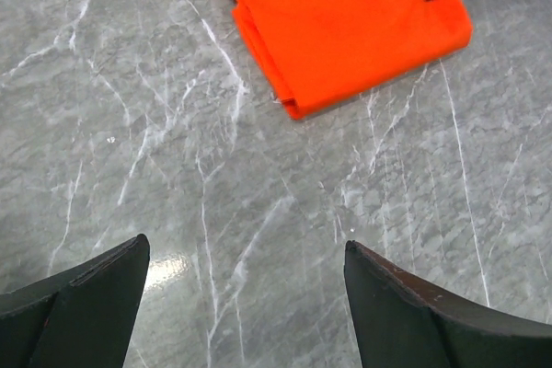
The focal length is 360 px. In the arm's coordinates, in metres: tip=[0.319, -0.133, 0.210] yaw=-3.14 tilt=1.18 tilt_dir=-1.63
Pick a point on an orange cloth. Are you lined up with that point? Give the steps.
Orange cloth: at (327, 40)
Spot straight below the gripper: (222, 284)
Gap right in the picture ≈ 0.099 m
Gap up in the picture ≈ 0.254 m
Picture right, in the arm's axes = (cos(yaw), sin(yaw)) = (cos(-3.14), sin(-3.14)) = (-1.000, -0.002)
Picture up, in the arm's axes = (-sin(yaw), cos(yaw)) = (0.002, -1.000)
Move = gap right × picture right + gap up × picture up = 0.099 × (-1.000, -0.002) + 0.254 × (0.002, -1.000) = (-0.098, -0.254) m
Target = tip + move = (0.319, -0.133) + (-0.098, -0.254) = (0.221, -0.387) m
Length of the move = √((-0.098)² + (-0.254)²) = 0.272 m
Lined up (within 0.02 m)? 0.272 ≥ 0.02, so no
